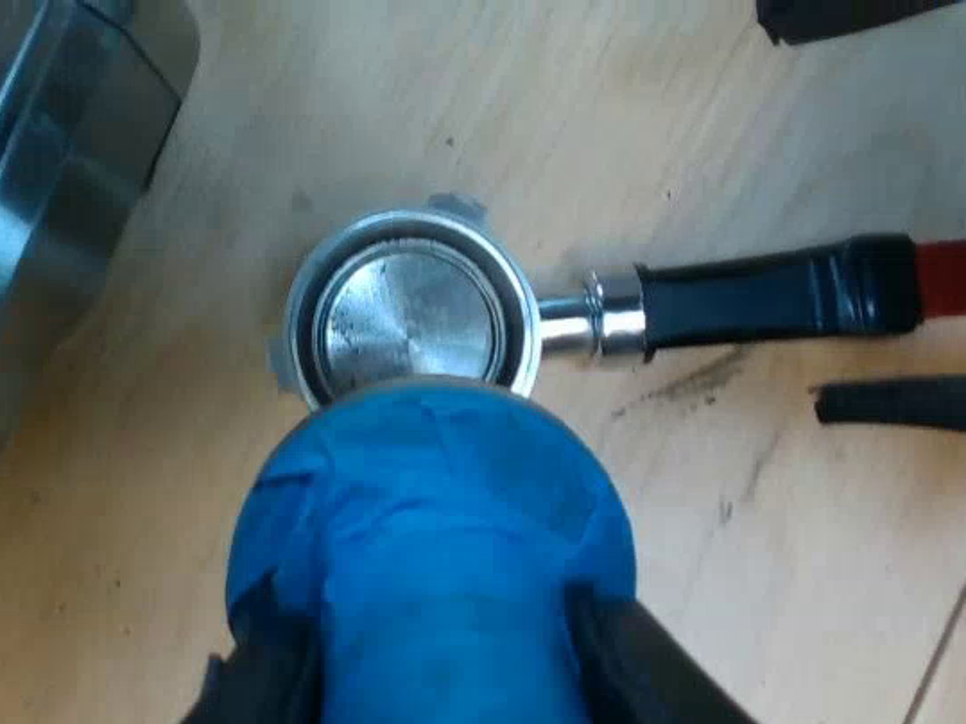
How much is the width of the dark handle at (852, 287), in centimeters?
about 2.1 centimeters

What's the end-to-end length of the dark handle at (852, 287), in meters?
about 0.066 meters

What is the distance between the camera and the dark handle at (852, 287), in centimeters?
about 27.3 centimeters

